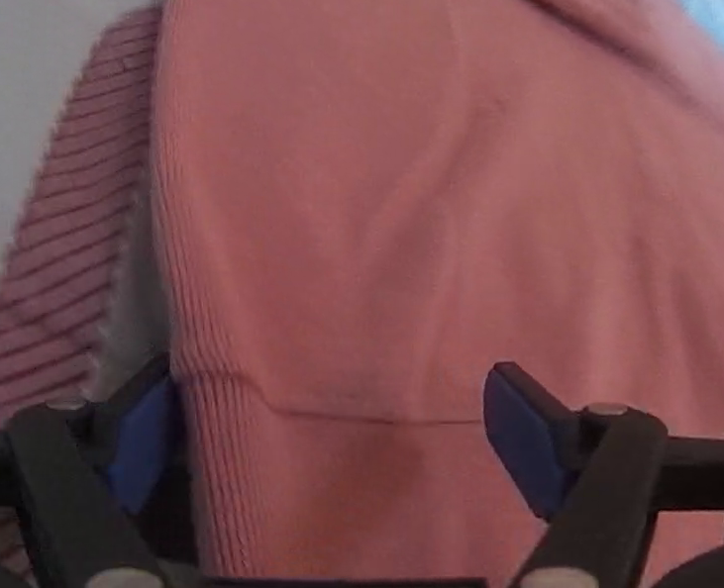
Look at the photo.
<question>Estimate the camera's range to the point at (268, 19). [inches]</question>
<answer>8.9 inches</answer>
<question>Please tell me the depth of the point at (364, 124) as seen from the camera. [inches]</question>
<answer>8.8 inches</answer>
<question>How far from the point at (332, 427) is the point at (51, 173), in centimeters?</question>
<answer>8.9 centimeters</answer>
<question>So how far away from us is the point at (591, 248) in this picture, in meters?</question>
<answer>0.263 meters</answer>
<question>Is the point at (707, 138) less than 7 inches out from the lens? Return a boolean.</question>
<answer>false</answer>
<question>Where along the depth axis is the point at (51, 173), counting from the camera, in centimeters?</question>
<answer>16.4 centimeters</answer>
